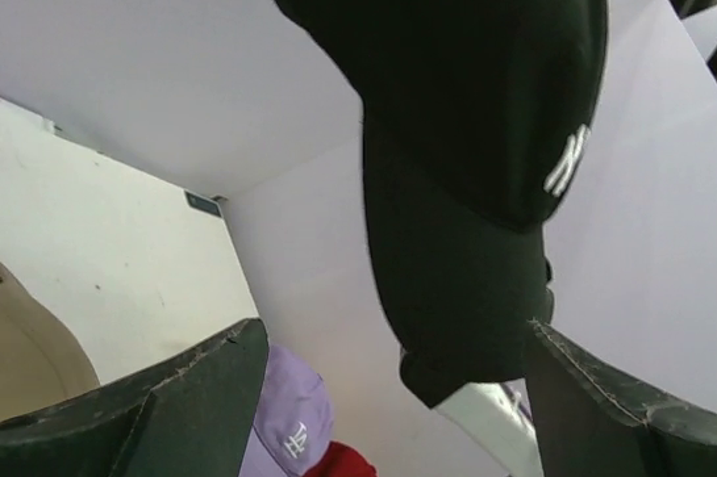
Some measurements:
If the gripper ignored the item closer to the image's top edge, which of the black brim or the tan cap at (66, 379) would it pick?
the tan cap

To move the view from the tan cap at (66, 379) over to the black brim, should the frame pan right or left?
right

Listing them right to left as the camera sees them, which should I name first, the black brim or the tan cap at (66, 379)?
the black brim

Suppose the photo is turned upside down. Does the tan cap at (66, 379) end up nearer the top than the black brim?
yes

